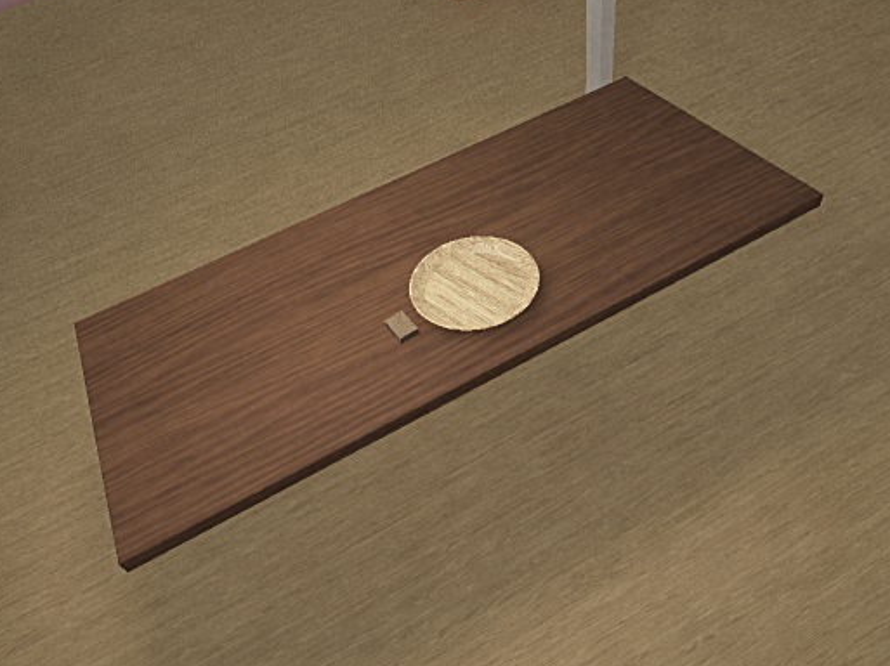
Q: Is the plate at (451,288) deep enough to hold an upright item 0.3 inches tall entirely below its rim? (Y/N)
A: Y.
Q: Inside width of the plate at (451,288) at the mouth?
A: Roughly 8.5 inches.
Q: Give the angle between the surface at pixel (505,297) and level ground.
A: Roughly 0 deg.
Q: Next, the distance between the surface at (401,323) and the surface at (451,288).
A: Roughly 4.5 inches.
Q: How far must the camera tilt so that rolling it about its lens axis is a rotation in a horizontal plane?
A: Roughly 41 deg.
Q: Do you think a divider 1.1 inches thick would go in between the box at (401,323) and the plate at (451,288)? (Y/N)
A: N.
